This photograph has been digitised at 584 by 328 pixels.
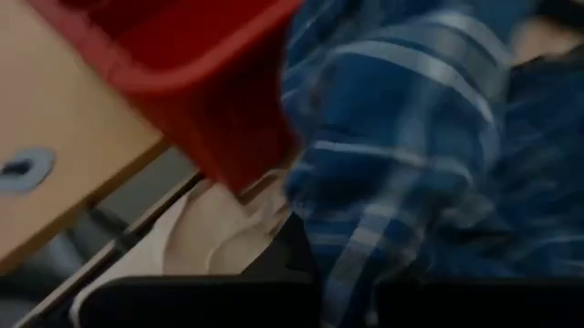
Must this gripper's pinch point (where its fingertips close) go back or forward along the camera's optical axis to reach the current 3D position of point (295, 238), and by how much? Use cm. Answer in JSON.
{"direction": "back", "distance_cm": 3.4}

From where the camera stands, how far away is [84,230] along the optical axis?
0.366 m

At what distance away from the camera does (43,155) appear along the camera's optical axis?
417mm

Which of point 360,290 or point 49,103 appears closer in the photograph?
point 360,290

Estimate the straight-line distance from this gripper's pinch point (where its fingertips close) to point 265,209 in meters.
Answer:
0.257

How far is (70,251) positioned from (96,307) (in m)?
0.413

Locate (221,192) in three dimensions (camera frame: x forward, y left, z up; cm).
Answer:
(35.9, 8.8, -3.2)

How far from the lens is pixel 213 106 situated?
23.1 cm

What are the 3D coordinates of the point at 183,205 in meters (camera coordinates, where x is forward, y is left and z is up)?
(0.340, 0.127, -0.045)

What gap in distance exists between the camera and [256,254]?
331 millimetres

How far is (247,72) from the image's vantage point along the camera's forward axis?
0.230m

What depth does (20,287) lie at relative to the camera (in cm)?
34.4

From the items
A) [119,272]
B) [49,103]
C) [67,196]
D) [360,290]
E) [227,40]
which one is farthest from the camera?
[49,103]

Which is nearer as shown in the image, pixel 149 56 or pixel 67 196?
pixel 67 196

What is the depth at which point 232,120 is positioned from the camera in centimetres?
26.0

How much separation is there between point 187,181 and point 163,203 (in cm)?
3.9

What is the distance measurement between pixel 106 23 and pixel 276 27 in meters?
0.435

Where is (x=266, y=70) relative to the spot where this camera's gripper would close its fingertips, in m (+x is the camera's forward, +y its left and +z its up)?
(0.137, 0.033, 0.100)

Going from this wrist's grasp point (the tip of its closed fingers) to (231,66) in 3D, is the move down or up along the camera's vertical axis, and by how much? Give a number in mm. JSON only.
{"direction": "up", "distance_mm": 89}

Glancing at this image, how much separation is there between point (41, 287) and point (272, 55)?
14.70 inches

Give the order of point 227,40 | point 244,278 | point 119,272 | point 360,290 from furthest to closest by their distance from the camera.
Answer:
point 119,272
point 227,40
point 360,290
point 244,278

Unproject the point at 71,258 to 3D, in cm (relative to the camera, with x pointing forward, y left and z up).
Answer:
(35.1, 26.7, -11.0)

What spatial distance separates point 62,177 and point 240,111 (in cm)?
30.7

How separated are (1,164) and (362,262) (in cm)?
55.5

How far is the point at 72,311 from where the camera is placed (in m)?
0.307

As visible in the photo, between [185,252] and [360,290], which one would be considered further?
[185,252]

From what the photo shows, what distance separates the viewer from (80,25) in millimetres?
235
